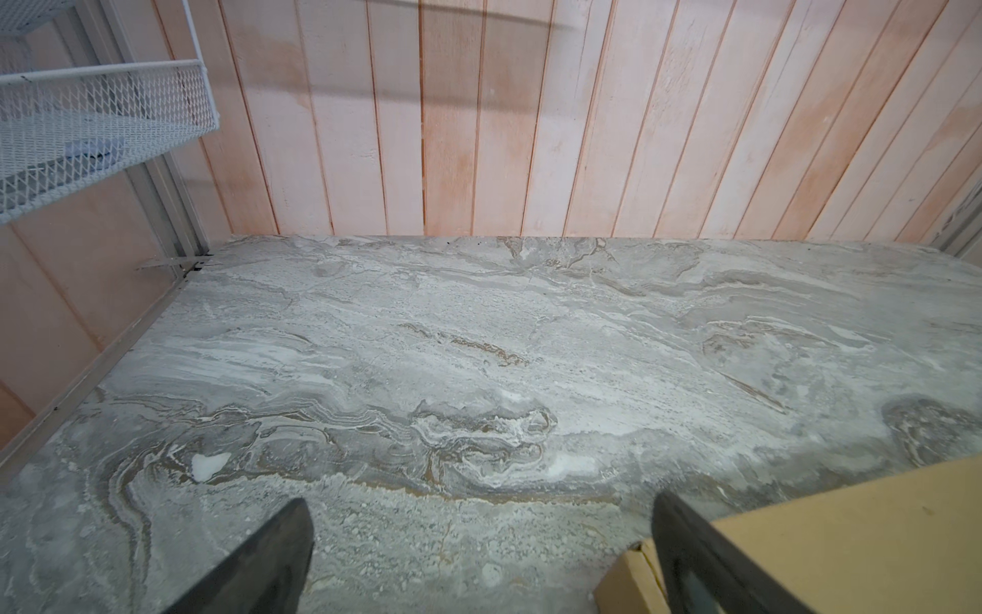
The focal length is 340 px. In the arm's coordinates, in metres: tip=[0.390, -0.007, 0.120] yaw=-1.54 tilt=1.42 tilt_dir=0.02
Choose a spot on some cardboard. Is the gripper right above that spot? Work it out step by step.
Cardboard: pixel (874, 546)
Going straight down, the gripper lands: below the image
Gap right in the image ~ 0.185 m
Gap up in the image ~ 0.021 m
Image right, in the arm's axes = (cos(yaw), sin(yaw)) = (cos(-1.54), sin(-1.54)) = (0.031, -1.000)
Image up, in the arm's axes = (-sin(yaw), cos(yaw)) = (1.000, 0.031)
Move = gap right * image right + gap up * image up = 0.185 * (0.031, -1.000) + 0.021 * (1.000, 0.031) = (0.027, -0.184) m
New position = tip + move = (0.390, -0.007) + (0.027, -0.184) = (0.417, -0.191) m
Length of the move = sqrt(0.027**2 + (-0.184)**2) = 0.186 m
Lined up (within 0.02 m)? 0.186 >= 0.02, so no
